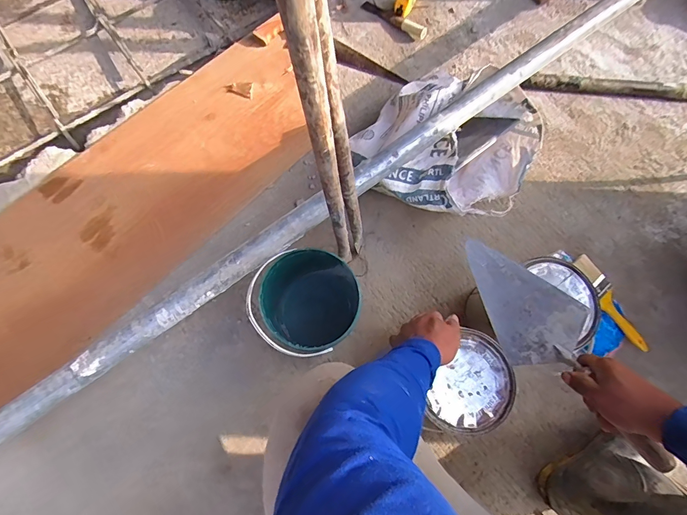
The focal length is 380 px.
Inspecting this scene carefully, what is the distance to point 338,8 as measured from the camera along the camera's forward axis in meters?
1.019

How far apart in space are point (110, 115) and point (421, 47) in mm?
903

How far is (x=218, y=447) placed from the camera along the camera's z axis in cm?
76.8

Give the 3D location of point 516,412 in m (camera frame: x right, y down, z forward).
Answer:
(0.359, 0.322, 0.783)

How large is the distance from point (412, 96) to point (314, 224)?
360mm

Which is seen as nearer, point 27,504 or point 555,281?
point 555,281

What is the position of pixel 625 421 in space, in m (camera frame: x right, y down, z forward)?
(0.343, 0.200, 0.460)

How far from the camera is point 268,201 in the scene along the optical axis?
2.904ft

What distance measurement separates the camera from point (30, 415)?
0.575 m

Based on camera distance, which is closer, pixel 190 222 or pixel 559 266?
pixel 559 266

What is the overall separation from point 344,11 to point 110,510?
1258mm

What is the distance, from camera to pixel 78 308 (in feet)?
2.724

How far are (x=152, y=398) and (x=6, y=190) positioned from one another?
0.618 metres

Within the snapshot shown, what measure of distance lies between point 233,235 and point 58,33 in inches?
37.80

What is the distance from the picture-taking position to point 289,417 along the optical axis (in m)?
0.485

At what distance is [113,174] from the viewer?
89.1 cm

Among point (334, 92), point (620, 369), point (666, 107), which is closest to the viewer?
point (334, 92)

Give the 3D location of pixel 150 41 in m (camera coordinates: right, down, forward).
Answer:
(-0.604, -0.678, 1.181)

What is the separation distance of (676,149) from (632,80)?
0.208 metres

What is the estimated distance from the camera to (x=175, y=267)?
2.785 ft

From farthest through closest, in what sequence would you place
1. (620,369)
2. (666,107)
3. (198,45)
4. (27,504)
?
(198,45) → (666,107) → (27,504) → (620,369)

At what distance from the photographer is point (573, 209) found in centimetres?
89.0

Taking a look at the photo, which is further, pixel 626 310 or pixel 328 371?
pixel 626 310
